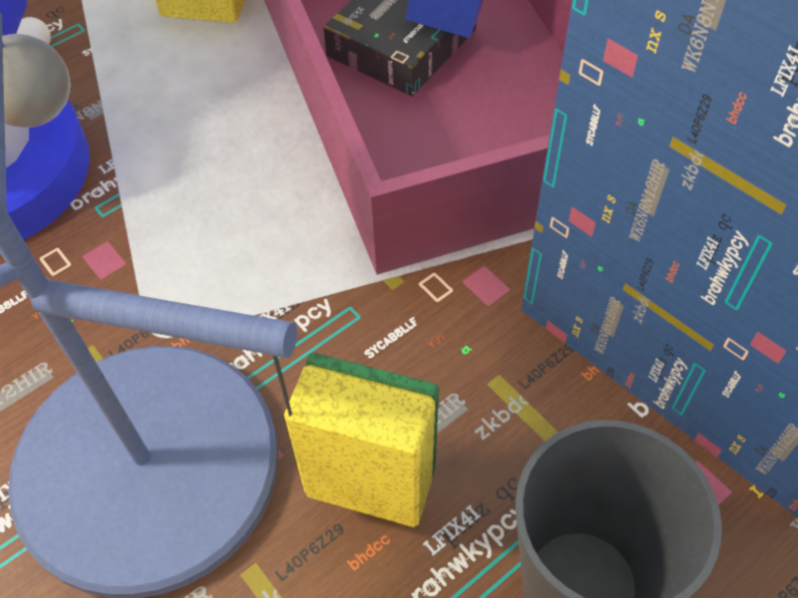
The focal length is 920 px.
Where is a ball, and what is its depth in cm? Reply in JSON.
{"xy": [32, 81], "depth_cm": 38.6}
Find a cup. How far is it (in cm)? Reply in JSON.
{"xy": [614, 516], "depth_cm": 45.1}
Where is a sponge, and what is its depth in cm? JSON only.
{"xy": [364, 438], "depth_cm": 38.3}
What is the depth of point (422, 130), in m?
0.635
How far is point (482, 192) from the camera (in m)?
0.540
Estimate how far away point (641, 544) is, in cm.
44.5
